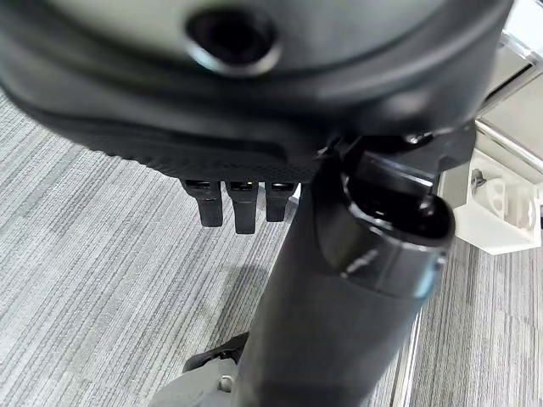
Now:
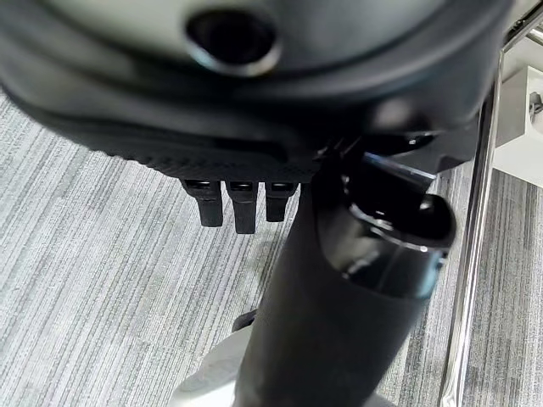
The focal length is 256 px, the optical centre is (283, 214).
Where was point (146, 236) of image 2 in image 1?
[106, 265]
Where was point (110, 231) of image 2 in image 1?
[68, 256]
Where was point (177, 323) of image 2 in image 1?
[124, 360]
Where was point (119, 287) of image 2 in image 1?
[67, 316]
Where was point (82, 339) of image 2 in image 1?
[18, 371]
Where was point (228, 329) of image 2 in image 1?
[179, 370]
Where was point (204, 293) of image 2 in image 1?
[157, 330]
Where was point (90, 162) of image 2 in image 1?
[61, 184]
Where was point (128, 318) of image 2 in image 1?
[72, 351]
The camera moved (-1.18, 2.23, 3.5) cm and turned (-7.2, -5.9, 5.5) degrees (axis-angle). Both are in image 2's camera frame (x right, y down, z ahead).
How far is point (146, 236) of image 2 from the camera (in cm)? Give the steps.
Match in image 1: (106, 265)
Lens distortion: small
With the camera's turn undone = (106, 265) rotated by (7.2, 5.9, -5.5) degrees = (149, 244)
Disparity in y = 244 - 236 = 8 px, too small to triangulate
Depth: about 57.6 cm
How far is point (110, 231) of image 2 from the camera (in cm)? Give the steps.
Match in image 1: (68, 256)
Lens distortion: small
With the camera's turn undone = (68, 256) rotated by (7.2, 5.9, -5.5) degrees = (115, 239)
Disparity in y = 239 - 231 = 8 px, too small to triangulate
Depth: about 57.0 cm
